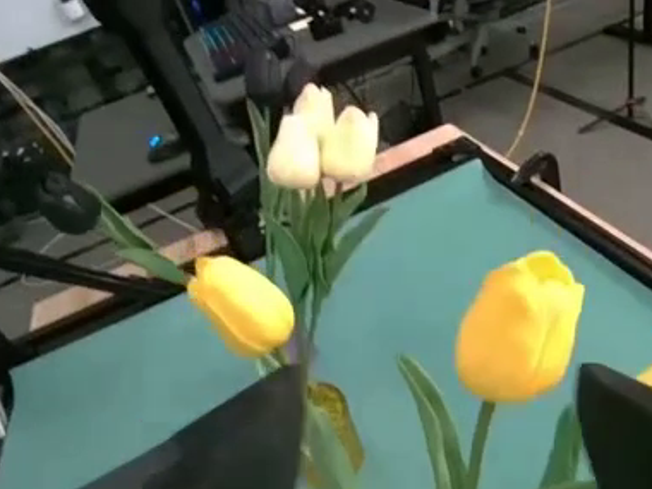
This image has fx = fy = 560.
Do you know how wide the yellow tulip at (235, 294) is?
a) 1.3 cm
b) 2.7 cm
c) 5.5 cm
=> b)
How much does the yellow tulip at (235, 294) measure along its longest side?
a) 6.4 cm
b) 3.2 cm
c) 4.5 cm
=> c)
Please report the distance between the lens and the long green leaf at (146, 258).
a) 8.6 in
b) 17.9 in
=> b)
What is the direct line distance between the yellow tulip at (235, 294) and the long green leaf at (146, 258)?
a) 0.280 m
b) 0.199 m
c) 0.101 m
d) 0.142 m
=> a)
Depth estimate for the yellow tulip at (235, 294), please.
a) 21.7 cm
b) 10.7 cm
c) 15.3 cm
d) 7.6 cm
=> a)
